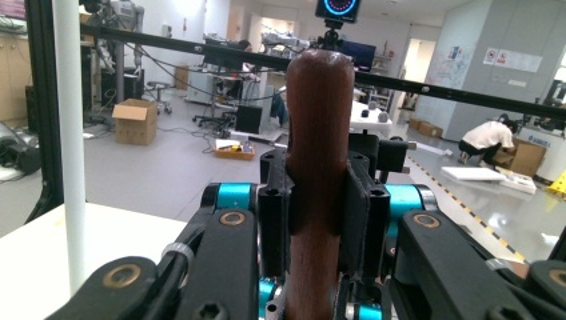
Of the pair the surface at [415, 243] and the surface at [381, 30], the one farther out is the surface at [381, 30].
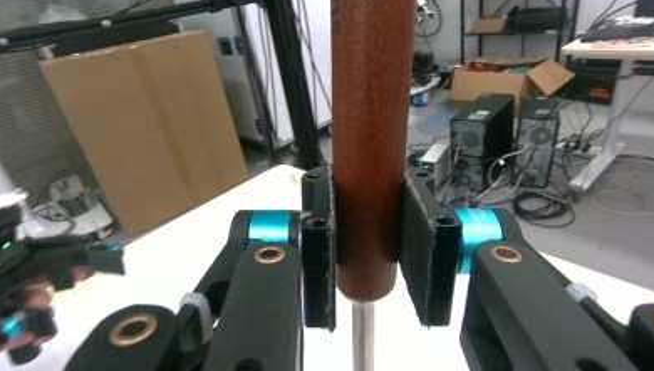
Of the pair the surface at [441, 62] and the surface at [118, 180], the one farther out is the surface at [441, 62].
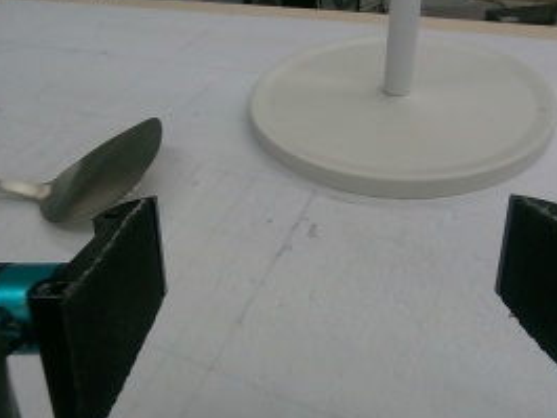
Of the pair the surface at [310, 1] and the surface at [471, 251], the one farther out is the surface at [310, 1].
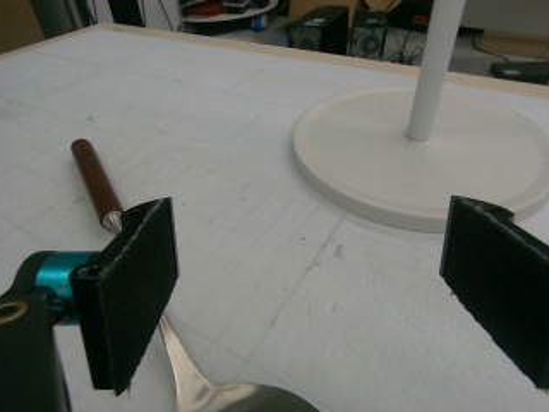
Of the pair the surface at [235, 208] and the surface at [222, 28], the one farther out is the surface at [222, 28].
